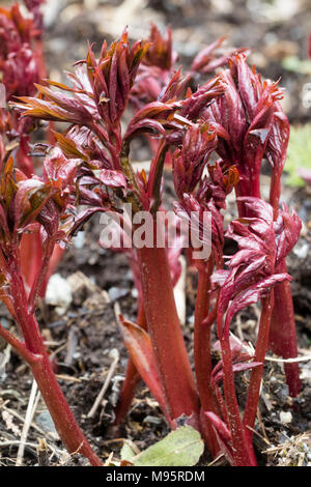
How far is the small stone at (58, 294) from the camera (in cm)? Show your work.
Edges: (58, 274), (58, 315)
Physical span ~ 2.4 cm
Apparent span = 315 - 274 = 41 px
Focal length ~ 1210 px
Depth = focal length * physical span / apparent span = 1210 * 2.4 / 41 = 70.8 cm
